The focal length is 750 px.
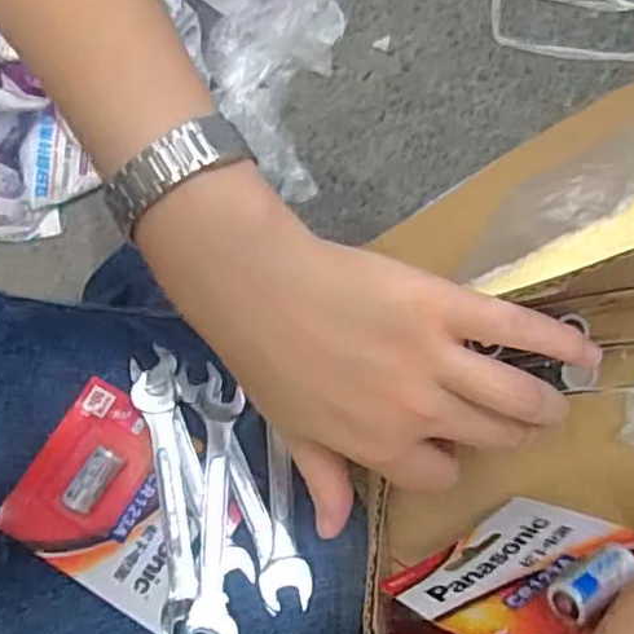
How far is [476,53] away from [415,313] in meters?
0.82

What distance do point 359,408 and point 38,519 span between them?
0.23 m

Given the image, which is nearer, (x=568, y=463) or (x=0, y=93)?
(x=568, y=463)

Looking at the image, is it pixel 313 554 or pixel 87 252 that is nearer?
pixel 313 554

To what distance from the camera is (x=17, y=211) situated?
2.877 feet

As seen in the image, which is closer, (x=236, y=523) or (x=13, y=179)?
(x=236, y=523)

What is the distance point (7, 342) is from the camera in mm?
433

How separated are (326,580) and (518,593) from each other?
0.408 feet

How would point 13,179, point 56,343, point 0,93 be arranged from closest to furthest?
point 56,343 → point 0,93 → point 13,179

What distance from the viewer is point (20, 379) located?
0.42m

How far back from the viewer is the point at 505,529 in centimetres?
33.8

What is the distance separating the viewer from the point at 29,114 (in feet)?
2.78

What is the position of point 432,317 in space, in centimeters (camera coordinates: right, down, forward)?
(3.9, 0.0, 24.8)

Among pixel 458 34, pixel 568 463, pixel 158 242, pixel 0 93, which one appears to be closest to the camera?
pixel 158 242

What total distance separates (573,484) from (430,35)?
746 mm

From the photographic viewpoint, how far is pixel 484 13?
98.7 centimetres

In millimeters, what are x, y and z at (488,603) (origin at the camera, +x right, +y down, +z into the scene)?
(67, 112, 290)

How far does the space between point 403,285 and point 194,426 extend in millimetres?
203

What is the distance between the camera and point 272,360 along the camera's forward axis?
0.25 meters

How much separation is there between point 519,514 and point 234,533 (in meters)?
0.15

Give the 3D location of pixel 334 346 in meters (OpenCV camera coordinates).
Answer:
(0.006, 0.010, 0.247)

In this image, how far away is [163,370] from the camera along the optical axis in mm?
417

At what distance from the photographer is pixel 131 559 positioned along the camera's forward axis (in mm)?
391
